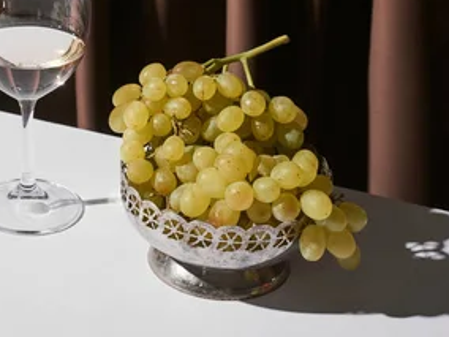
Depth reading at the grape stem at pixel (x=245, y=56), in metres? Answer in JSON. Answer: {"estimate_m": 1.22}
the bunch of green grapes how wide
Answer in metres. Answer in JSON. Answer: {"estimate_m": 0.13}
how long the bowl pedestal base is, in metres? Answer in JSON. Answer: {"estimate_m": 0.08}
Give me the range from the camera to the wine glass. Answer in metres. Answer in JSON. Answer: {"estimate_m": 1.27}
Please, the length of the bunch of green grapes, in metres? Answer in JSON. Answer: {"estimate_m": 0.18}
